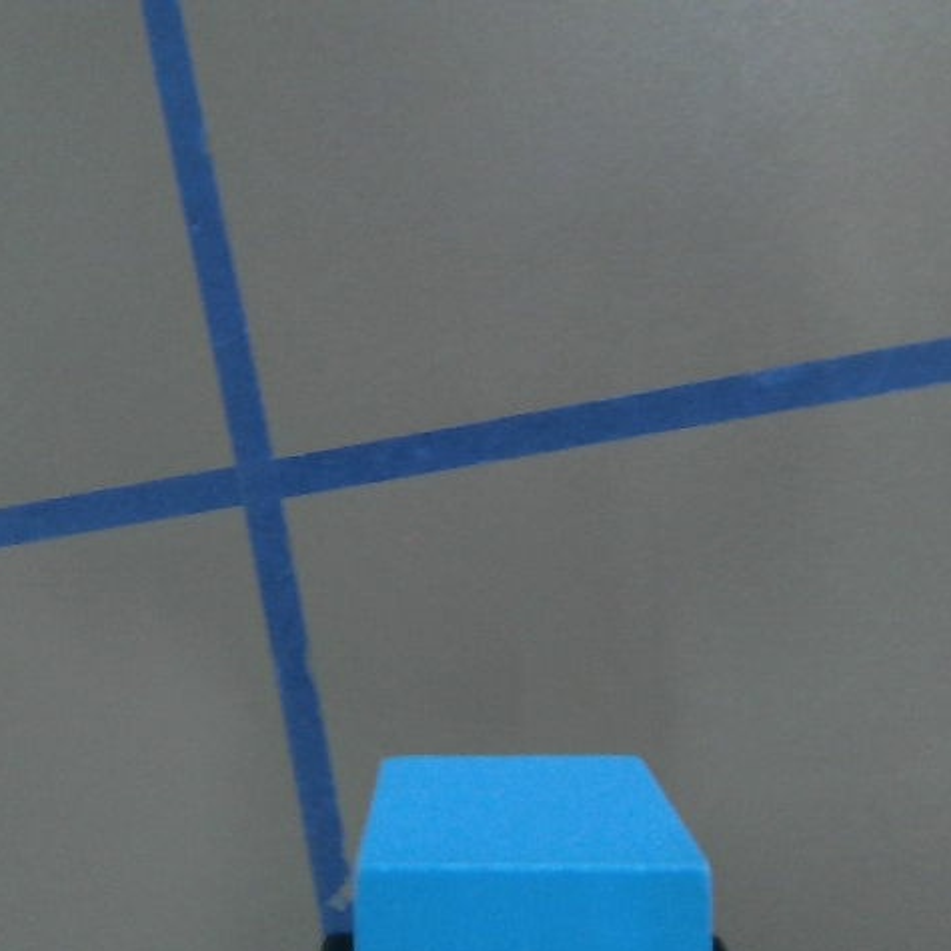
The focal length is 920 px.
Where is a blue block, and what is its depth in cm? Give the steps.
Location: (495, 859)
Edge pixels: (361, 858), (703, 858)
Apparent size = 703 − 361 = 342 px
Real size ≈ 4.6 cm
Depth = focal length × real size ÷ apparent size = 920 × 4.6 ÷ 342 = 12.4 cm
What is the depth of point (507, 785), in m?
0.148
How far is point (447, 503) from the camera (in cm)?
22.4
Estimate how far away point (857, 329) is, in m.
0.209
